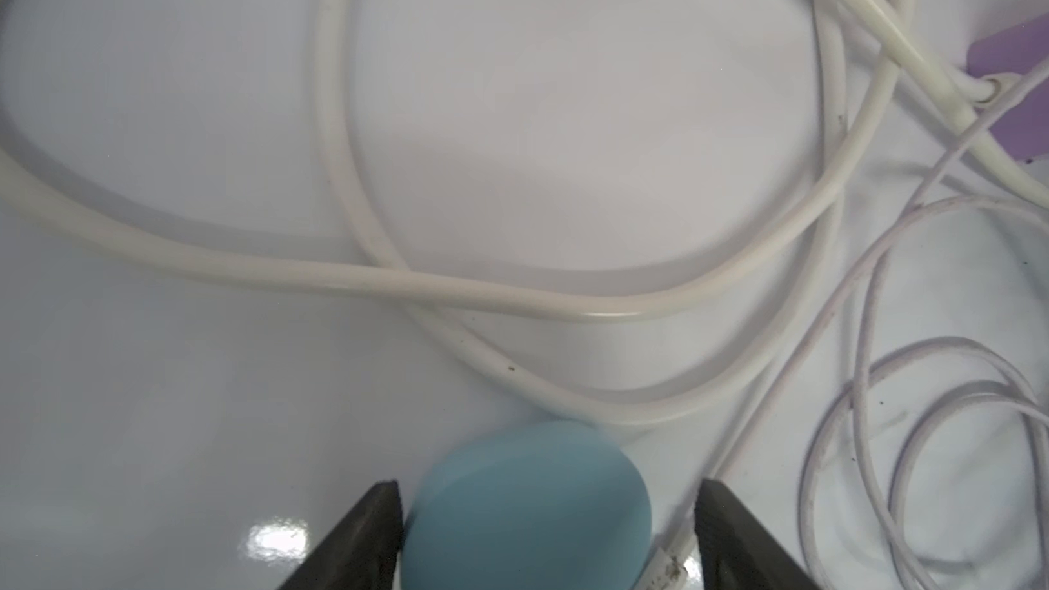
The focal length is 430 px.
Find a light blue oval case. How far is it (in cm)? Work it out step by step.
Position in the image: (528, 527)
Edge pixels: (401, 584), (645, 488)
Apparent size = √((645 - 401)² + (584 - 488)²) = 262 px
Physical size ≈ 5.3 cm
Distance from the camera = focal length × physical size / apparent size = 430 × 5.3 / 262 = 8.7 cm
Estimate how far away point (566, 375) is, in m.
0.123
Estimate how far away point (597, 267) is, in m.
0.125
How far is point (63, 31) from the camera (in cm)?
9.5
